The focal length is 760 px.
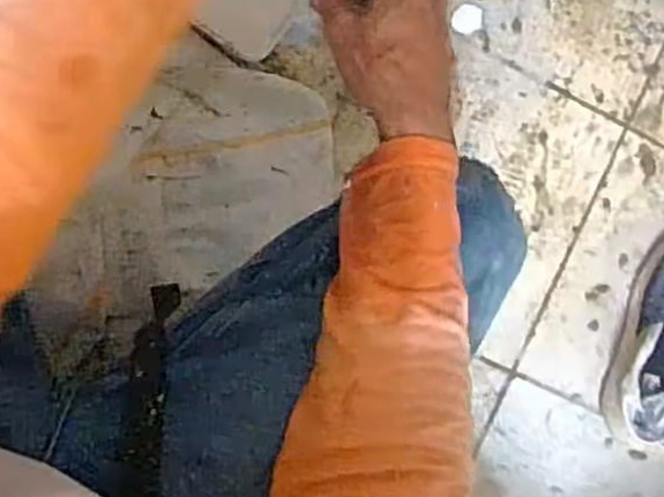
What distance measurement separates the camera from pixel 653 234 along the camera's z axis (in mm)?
867

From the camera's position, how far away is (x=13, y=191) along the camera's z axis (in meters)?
0.317

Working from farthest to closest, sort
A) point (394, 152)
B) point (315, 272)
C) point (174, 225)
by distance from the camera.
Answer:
point (174, 225) > point (315, 272) > point (394, 152)

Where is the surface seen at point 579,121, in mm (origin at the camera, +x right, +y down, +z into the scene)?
(271, -142, 846)

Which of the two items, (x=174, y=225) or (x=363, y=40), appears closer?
(x=363, y=40)

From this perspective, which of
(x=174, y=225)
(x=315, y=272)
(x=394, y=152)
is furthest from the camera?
(x=174, y=225)

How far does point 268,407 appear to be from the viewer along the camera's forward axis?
0.489m

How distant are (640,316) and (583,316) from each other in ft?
0.190

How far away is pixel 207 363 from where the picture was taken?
1.664 ft

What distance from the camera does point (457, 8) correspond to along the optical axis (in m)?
0.805

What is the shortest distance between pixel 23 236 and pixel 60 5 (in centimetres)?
10.4

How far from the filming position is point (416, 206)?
457 mm

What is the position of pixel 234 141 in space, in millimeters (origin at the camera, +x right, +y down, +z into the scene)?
(-99, -110, 761)

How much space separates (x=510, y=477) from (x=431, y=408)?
1.633 ft

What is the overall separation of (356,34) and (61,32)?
0.222 meters

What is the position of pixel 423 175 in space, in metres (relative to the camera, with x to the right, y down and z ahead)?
(0.054, -0.044, 0.457)

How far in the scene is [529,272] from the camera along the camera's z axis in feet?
2.814

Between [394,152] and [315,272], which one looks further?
[315,272]

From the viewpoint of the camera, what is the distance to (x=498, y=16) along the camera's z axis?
0.815 metres

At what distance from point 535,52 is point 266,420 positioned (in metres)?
0.537

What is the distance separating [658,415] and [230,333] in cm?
58.5

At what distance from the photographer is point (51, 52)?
11.99 inches
